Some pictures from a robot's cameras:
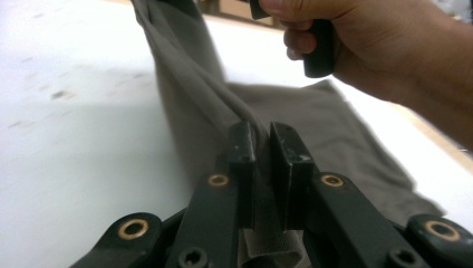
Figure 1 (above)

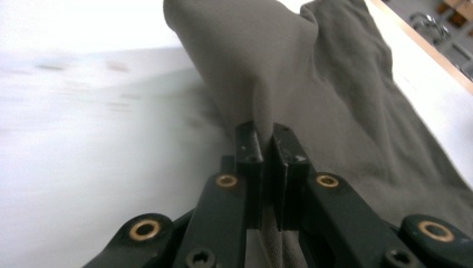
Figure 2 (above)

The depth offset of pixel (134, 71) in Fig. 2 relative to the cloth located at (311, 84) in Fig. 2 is -0.05 metres.
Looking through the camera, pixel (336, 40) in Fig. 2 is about 0.23 metres away.
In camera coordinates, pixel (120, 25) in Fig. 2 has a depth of 0.16 metres.
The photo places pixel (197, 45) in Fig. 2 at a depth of 0.11 metres.
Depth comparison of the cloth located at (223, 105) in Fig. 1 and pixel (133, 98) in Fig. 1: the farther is pixel (133, 98) in Fig. 1.
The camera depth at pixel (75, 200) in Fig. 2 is 0.10 metres.
